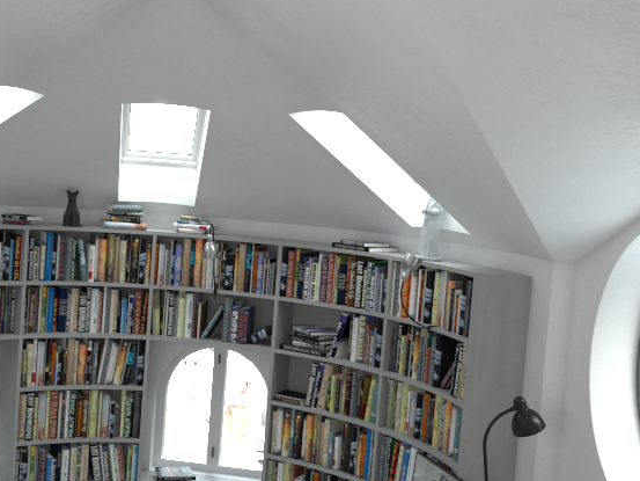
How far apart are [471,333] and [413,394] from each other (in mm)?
941

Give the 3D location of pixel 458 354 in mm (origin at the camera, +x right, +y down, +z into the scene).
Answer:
(828, 680, 6261)

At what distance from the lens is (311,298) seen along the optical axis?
729cm

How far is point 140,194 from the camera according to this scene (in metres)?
7.59

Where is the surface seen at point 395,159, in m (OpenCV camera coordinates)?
(0.44, -0.48, 6.10)

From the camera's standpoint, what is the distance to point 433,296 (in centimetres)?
661

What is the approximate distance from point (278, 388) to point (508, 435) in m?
1.99

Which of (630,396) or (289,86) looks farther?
(289,86)

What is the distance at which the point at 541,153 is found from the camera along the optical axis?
4.43 m

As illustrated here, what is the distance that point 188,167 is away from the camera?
7.63 metres

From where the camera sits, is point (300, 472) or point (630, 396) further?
point (300, 472)

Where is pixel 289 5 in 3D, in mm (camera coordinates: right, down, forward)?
(-130, -1006, 4388)

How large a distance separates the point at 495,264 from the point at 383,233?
106 centimetres

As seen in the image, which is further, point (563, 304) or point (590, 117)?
point (563, 304)

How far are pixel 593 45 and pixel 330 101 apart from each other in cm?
242

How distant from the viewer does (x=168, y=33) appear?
5.92m

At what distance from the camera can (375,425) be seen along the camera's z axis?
6.95 m

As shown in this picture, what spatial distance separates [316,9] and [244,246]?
3.47 meters

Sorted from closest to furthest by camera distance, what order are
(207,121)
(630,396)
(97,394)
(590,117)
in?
1. (590,117)
2. (630,396)
3. (207,121)
4. (97,394)

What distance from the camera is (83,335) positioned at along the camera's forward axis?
24.1 feet

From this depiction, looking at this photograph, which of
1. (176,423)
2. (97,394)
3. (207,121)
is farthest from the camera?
(176,423)

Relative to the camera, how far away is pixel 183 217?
7.51 metres

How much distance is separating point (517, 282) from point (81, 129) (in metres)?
2.93
